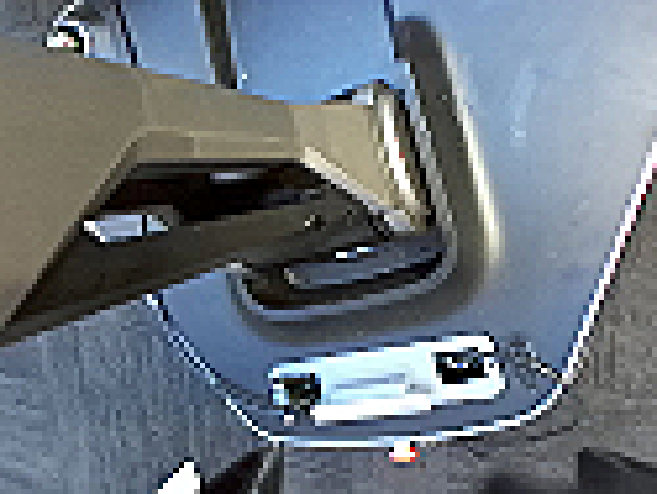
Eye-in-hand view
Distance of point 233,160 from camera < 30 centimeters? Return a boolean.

true

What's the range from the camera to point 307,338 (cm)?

45 centimeters

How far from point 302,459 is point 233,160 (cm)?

71 centimeters

